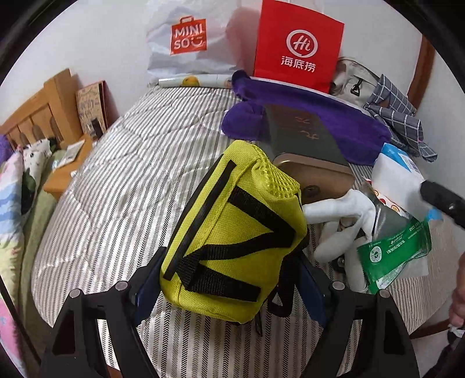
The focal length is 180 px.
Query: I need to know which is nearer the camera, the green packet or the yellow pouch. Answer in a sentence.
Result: When the green packet and the yellow pouch are compared by distance to the camera, the closer is the yellow pouch.
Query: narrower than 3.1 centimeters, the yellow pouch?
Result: no
